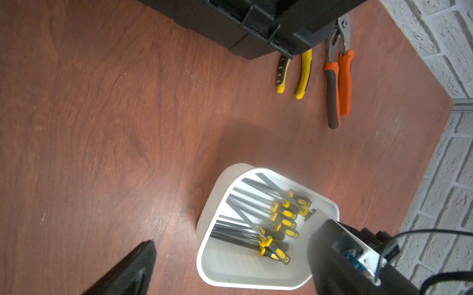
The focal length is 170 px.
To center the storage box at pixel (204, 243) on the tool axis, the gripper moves 3.5 cm to the left and 9.7 cm down.
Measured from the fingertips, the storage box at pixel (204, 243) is 12.6 cm away.
